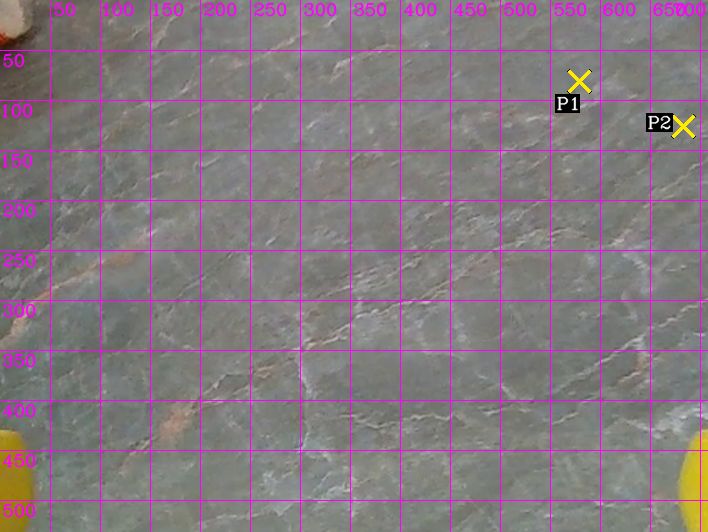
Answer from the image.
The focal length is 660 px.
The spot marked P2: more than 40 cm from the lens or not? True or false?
False.
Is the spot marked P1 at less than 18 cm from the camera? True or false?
False.
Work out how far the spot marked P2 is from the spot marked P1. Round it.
5 cm.
